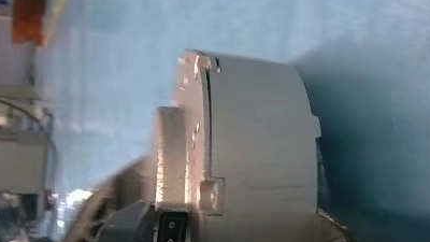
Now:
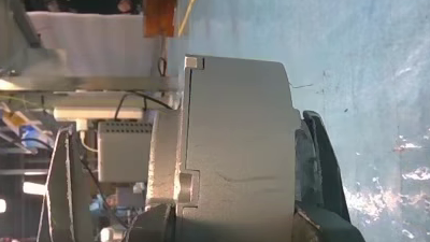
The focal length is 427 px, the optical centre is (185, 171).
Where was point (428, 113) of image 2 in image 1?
hidden
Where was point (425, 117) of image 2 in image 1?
hidden
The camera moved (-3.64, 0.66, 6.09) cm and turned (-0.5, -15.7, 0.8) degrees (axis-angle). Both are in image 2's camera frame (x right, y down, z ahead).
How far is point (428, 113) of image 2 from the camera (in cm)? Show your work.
Same point in image 1: hidden, so can't triangulate
Depth: about 16.8 cm
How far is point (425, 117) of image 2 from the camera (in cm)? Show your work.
Same point in image 1: hidden, so can't triangulate
Depth: about 16.9 cm
